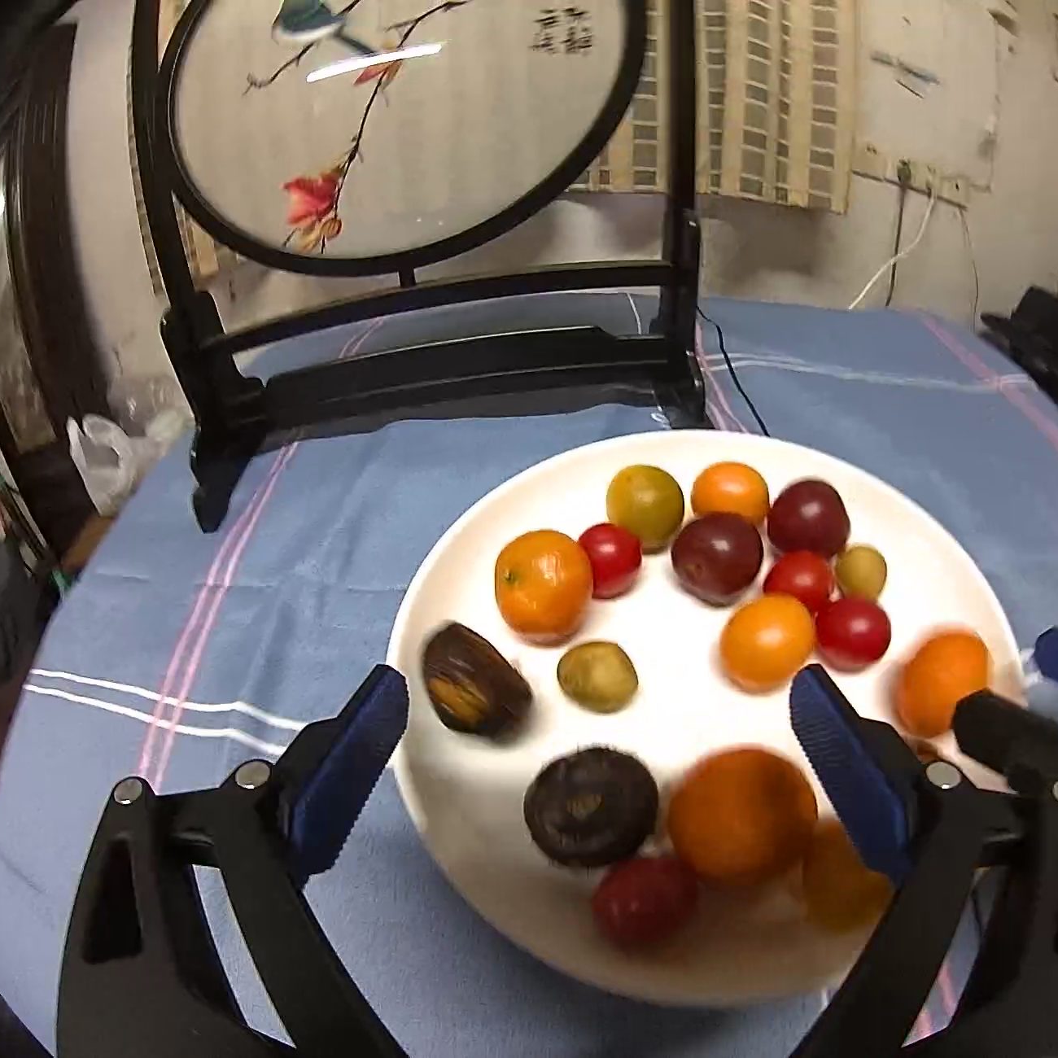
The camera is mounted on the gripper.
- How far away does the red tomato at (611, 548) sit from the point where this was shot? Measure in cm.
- about 20.8cm
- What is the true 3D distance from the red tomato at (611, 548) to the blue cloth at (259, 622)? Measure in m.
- about 0.184m
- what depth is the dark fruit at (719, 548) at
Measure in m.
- about 0.199m
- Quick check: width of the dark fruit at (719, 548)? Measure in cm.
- about 3.8cm
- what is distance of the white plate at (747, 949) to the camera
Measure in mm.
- about 107mm
